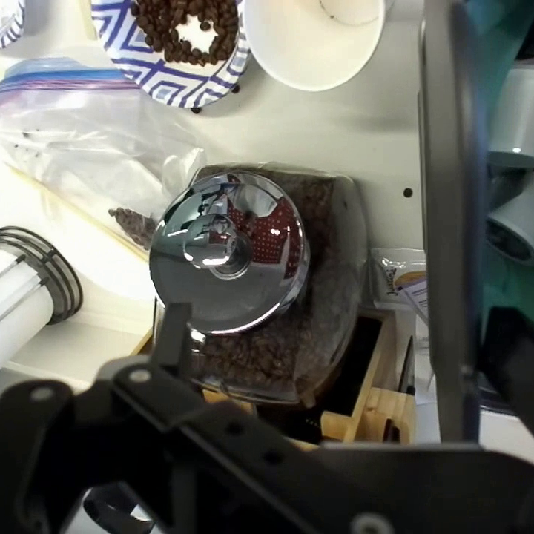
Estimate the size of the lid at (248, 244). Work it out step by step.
Physical size: about 12.3 cm
Edges: (153, 282), (302, 223)
Size in the image = sqrt((302 - 153)^2 + (282 - 223)^2) = 160 px
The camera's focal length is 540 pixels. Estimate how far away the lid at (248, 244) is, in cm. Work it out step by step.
Depth = focal length * physical size / size in the image = 540 * 12.3 / 160 = 41.5 cm
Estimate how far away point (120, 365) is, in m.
0.121
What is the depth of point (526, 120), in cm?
29.4
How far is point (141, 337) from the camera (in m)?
0.799
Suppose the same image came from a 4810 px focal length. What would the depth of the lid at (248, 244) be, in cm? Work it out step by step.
Depth = focal length * physical size / size in the image = 4810 * 12.3 / 160 = 369.8 cm
